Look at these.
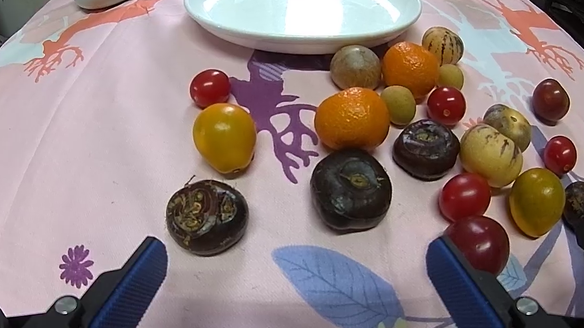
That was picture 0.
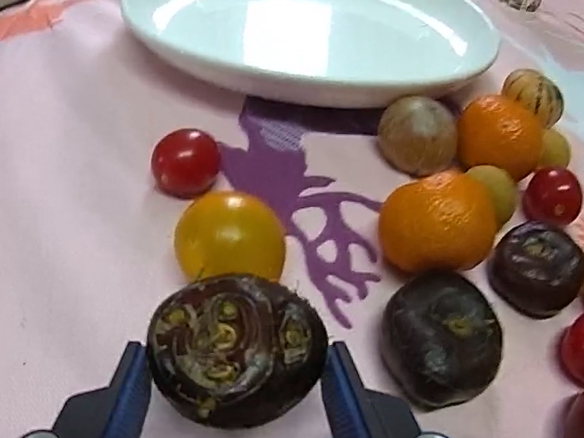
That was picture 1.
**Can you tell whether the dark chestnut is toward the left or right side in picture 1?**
right

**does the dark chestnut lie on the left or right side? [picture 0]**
right

